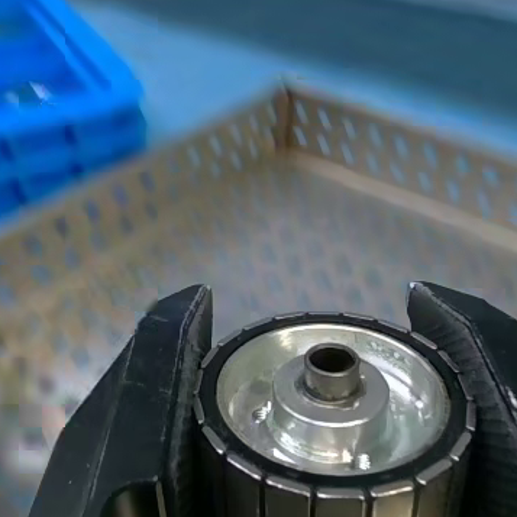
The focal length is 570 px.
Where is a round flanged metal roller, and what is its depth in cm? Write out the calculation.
Location: (335, 419)
Edge pixels: (200, 451), (468, 451)
Size in the image = 468 - 200 = 268 px
True size ~ 3.0 cm
Depth = focal length * true size / size in the image = 570 * 3.0 / 268 = 6.4 cm
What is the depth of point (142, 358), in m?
0.073
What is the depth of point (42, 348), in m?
0.212
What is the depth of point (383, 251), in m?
0.258
